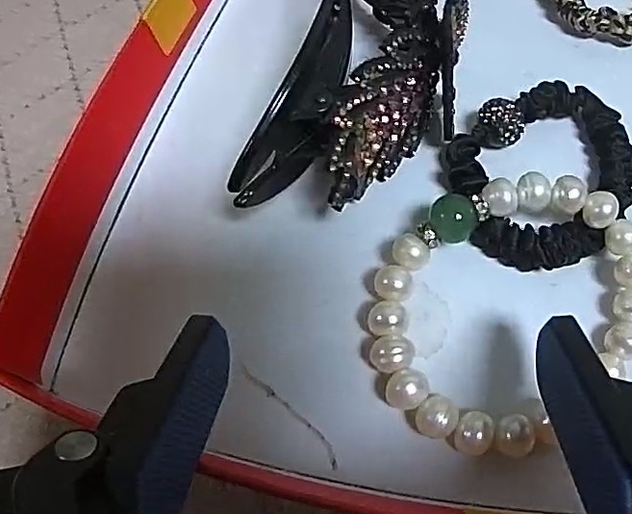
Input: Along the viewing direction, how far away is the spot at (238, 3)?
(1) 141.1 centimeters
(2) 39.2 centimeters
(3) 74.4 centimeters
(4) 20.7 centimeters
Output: (4) 20.7 centimeters
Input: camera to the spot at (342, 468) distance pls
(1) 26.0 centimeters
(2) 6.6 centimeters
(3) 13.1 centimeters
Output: (3) 13.1 centimeters
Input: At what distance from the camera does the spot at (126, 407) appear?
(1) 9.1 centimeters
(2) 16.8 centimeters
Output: (1) 9.1 centimeters
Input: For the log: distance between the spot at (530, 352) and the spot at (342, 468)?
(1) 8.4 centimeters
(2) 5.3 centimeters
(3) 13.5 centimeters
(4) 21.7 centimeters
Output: (2) 5.3 centimeters
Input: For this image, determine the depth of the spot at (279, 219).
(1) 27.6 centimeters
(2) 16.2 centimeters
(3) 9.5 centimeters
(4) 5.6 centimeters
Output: (2) 16.2 centimeters
